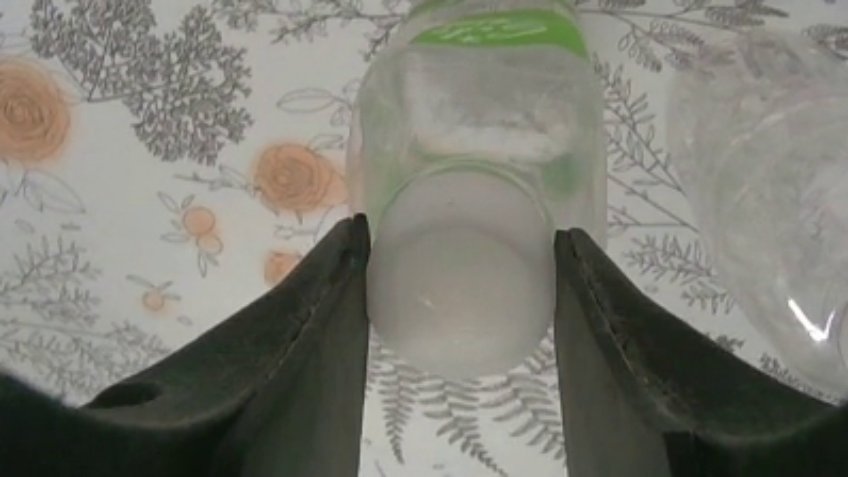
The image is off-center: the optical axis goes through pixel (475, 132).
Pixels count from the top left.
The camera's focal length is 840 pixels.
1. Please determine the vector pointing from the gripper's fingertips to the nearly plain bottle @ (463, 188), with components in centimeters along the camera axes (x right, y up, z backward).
(0.0, 1.0, 0.4)
